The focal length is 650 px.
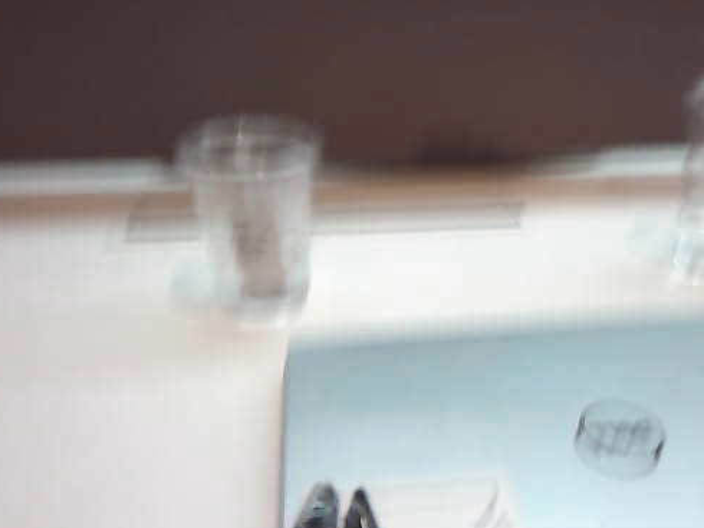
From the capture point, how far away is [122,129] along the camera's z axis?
27.40 inches

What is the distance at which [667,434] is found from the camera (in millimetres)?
316

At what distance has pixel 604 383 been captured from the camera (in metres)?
0.354

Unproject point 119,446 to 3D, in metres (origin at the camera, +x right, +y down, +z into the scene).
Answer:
(-0.120, 0.096, 0.355)

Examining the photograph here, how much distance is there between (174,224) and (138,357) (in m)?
0.217

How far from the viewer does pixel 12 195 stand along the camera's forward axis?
27.40 inches

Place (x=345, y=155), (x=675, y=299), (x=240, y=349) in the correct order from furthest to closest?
(x=345, y=155), (x=675, y=299), (x=240, y=349)

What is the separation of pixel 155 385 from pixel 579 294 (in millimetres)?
305

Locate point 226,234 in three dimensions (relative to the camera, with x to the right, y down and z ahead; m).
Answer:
(-0.082, -0.019, 0.435)

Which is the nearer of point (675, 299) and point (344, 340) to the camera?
point (344, 340)

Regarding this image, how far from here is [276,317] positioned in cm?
46.7

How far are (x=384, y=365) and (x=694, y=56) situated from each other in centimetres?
54.7

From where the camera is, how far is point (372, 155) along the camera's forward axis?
722 millimetres

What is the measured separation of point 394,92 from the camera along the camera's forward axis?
688mm

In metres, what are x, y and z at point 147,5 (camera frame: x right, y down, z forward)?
(-0.193, -0.246, 0.636)

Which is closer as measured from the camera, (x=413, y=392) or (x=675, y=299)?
(x=413, y=392)

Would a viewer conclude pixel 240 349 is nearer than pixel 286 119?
Yes

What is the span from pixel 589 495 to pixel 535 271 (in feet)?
0.854

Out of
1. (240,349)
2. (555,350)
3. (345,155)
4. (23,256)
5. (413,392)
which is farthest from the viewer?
(345,155)

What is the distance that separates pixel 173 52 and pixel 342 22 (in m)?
0.169

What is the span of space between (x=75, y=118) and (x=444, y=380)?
0.512m

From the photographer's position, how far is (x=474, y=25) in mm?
657

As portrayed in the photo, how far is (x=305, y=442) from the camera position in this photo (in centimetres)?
32.3
